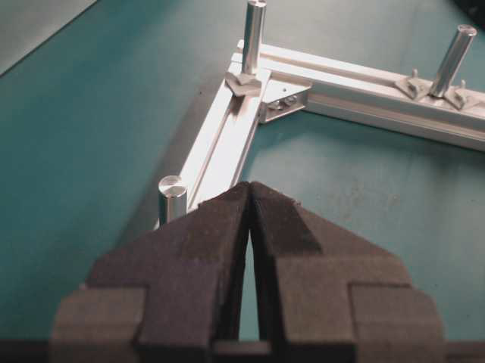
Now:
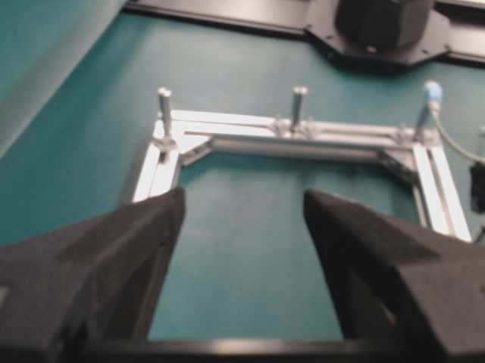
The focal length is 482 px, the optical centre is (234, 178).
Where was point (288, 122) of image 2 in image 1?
[429, 82]
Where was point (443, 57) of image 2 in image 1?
out of view
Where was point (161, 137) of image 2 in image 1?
[239, 75]
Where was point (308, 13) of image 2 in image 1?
out of view
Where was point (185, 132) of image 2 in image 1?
[272, 75]
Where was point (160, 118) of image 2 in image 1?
[240, 50]
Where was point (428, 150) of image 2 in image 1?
out of view
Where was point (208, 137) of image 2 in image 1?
[305, 87]
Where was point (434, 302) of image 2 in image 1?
on the gripper
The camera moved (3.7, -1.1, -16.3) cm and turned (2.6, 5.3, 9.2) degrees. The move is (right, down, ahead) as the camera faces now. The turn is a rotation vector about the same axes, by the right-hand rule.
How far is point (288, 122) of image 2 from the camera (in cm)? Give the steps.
In image 1: (429, 82)
Lens distortion: small
With the camera's turn undone = (429, 82) rotated by (-2.6, -5.3, -9.2) degrees = (362, 82)
Shift in x = 362 − 288 = 74 px
Pixels from centre = 362 − 234 = 128 px
Depth = (focal length × move right − pixels from centre × move ahead) / shift = (482 × 3.7 − 128 × (-16.3)) / 74 = (1783.4 − (-2086.4)) / 74 = 3869.8 / 74 = 52.3 cm
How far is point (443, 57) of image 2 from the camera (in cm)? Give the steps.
In image 1: out of view, so can't triangulate
Depth by eye ≈ 68.1 cm
